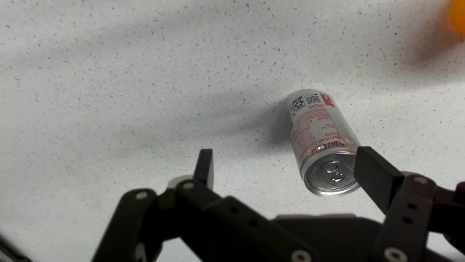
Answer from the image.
length estimate for the can - 111 millimeters
estimated depth of the can - 217 millimeters
the can span across - 53 millimeters
